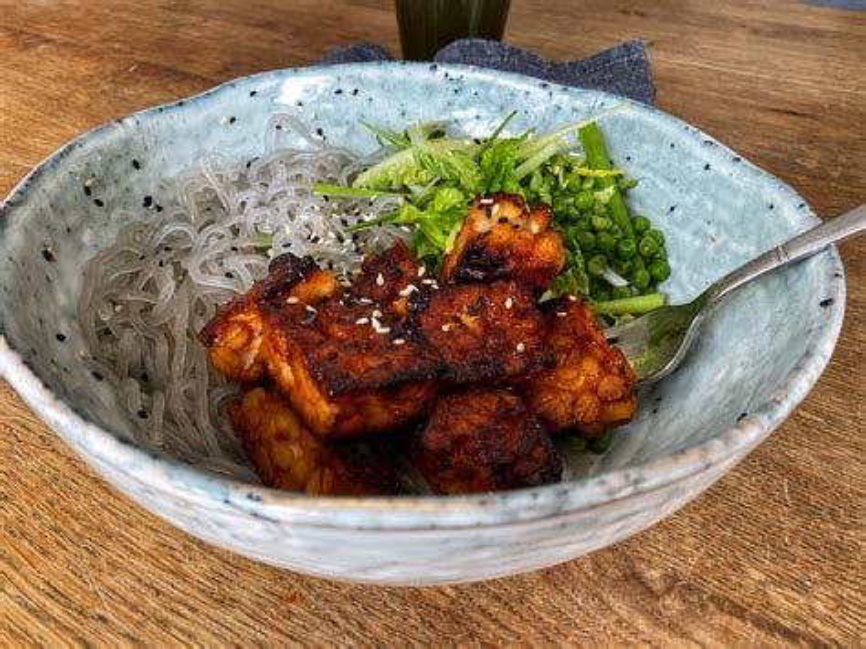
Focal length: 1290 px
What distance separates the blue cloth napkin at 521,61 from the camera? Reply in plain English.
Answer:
I'd say 0.552 meters.
